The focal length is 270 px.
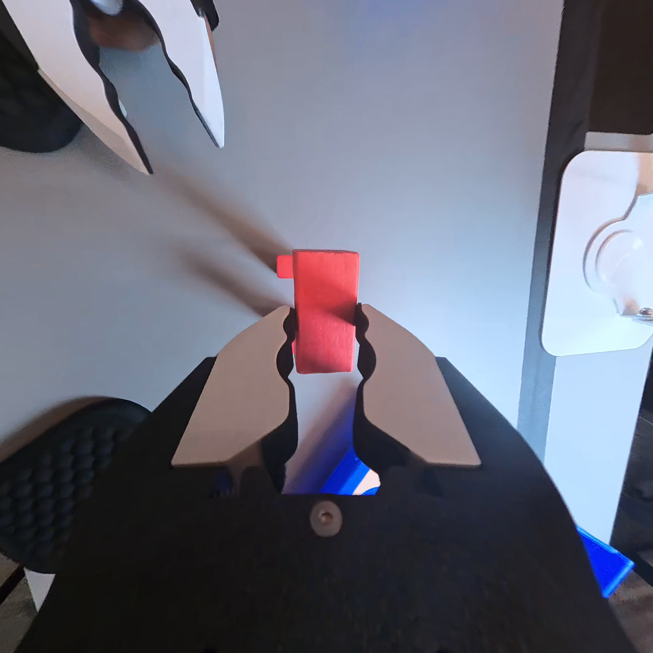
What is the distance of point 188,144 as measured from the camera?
0.232 meters

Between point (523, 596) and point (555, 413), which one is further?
point (555, 413)

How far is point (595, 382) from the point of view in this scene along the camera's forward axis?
358 millimetres

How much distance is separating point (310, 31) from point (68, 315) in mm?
321

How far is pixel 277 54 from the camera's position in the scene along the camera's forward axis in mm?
230

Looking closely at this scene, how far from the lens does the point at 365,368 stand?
0.334 feet

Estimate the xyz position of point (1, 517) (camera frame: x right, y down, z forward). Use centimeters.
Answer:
(-29.2, 17.2, 24.7)

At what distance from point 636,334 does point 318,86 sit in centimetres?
47.0

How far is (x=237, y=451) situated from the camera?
0.065 meters

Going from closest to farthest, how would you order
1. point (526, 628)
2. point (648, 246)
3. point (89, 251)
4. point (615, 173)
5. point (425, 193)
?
1. point (526, 628)
2. point (89, 251)
3. point (425, 193)
4. point (615, 173)
5. point (648, 246)

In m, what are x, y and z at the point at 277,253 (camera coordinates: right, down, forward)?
(-0.047, -0.069, 0.262)

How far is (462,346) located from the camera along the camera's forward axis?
0.315 metres

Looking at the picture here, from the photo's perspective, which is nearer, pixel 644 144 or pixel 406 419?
pixel 406 419

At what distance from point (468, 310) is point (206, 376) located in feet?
0.979

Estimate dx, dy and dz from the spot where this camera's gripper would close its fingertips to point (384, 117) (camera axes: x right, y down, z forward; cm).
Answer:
(5.4, -18.5, 11.0)

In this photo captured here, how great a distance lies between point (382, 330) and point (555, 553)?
0.073 metres

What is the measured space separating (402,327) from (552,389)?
1.185 feet

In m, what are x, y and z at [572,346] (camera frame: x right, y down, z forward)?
(0.302, 0.024, 0.336)

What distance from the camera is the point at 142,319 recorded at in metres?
0.253

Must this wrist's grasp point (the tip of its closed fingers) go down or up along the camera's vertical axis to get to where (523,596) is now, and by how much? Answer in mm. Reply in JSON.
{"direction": "down", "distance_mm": 48}

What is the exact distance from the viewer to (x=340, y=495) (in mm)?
53

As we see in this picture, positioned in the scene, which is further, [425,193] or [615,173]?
[615,173]

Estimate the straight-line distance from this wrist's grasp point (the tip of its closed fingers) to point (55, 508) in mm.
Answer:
326

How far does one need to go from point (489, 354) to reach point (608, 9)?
0.358 metres

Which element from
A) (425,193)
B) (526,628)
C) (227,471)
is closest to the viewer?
(526,628)

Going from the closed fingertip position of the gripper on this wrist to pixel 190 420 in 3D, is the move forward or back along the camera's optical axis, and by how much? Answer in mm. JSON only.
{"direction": "back", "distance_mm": 72}

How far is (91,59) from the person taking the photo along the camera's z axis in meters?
0.141
